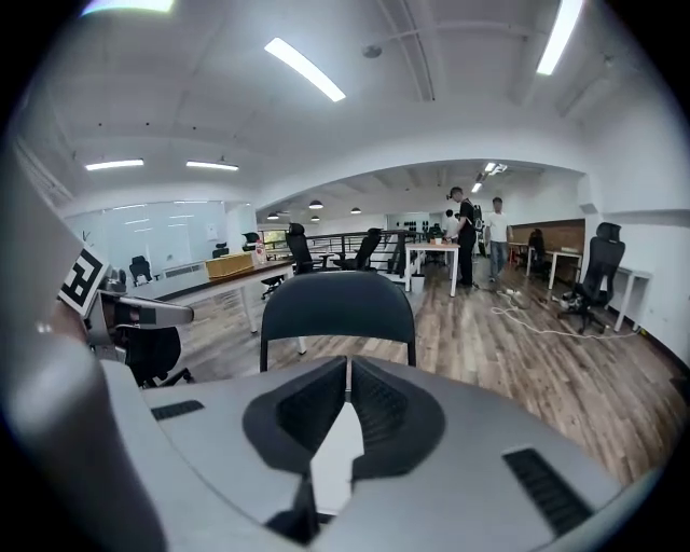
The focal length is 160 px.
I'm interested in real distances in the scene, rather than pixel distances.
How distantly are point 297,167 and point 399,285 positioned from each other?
364.0cm

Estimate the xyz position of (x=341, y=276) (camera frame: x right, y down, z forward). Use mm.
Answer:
(-17, -3, 465)

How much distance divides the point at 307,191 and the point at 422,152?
259.4cm

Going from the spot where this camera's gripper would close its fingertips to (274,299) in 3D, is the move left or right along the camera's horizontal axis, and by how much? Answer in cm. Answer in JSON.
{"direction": "left", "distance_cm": 21.1}

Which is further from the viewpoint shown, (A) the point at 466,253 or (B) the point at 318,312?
(A) the point at 466,253

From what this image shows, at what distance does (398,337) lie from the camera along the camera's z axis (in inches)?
16.18

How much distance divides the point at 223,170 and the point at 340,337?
5666 mm

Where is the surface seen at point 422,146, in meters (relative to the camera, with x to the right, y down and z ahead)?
(1.230, -2.160, 2.116)

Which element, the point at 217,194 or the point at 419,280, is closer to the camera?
the point at 419,280

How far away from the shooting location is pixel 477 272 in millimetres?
3284

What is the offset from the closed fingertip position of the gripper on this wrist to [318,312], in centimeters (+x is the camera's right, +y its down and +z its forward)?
(-7.4, 4.5, 34.7)

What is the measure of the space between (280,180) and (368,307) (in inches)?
187.03

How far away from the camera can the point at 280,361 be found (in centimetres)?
113.4

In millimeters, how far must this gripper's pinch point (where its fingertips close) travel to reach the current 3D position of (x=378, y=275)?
368

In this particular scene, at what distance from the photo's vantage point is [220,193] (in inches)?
149.72

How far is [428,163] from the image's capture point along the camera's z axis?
7.163 feet

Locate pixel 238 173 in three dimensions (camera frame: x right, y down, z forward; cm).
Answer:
(-336.8, -325.4, 402.5)

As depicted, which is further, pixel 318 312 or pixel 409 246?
pixel 409 246

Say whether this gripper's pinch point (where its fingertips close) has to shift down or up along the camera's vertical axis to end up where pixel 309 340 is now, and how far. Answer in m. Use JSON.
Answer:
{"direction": "down", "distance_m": 0.520}

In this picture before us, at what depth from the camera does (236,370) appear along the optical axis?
1.006 metres

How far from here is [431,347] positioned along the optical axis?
3.873 feet

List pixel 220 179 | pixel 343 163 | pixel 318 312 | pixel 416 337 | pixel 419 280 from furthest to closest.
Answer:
pixel 220 179 → pixel 343 163 → pixel 419 280 → pixel 416 337 → pixel 318 312

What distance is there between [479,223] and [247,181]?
20.086ft

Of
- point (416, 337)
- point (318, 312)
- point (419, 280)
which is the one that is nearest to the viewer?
point (318, 312)

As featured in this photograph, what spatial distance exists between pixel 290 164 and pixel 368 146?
2.159m

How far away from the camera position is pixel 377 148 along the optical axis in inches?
97.94

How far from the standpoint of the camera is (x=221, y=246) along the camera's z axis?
12.634ft
